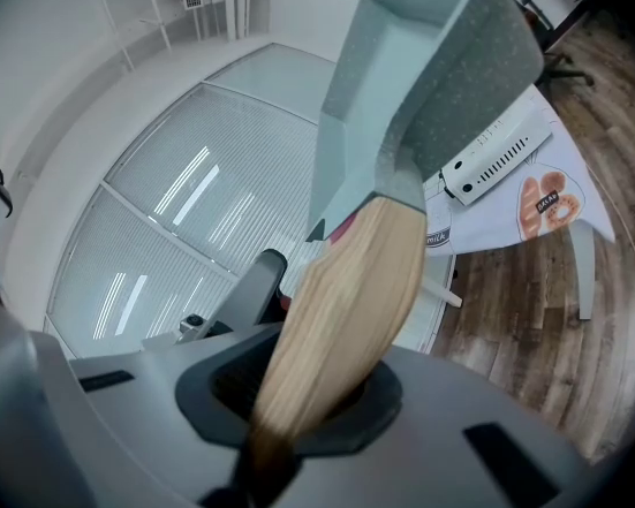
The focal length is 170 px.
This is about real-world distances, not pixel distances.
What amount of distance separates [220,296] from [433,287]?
1122mm

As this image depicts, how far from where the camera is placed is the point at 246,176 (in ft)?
2.79

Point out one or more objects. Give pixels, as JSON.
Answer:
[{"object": "handle", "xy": [340, 308]}, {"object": "tilted pan", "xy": [428, 53]}]

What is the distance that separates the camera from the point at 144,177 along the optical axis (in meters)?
0.70

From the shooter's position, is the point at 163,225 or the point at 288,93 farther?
the point at 288,93

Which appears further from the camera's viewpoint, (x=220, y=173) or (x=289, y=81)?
(x=289, y=81)

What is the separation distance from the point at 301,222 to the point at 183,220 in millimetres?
621

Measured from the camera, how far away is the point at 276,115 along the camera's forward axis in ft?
3.13

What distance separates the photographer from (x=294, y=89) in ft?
3.36

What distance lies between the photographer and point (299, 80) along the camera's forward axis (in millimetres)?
1059

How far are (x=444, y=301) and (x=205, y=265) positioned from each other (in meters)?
1.45

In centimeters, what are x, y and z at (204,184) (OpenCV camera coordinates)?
(-61.0, -37.4, 78.9)

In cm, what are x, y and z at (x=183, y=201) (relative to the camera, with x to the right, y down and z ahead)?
(-71.1, -27.8, 75.0)

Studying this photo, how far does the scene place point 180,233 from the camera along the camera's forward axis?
72.4 cm

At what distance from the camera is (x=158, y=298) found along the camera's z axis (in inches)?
25.59

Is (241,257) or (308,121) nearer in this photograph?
(241,257)

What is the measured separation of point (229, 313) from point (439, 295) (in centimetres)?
114.5

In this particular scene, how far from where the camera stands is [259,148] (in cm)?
89.3
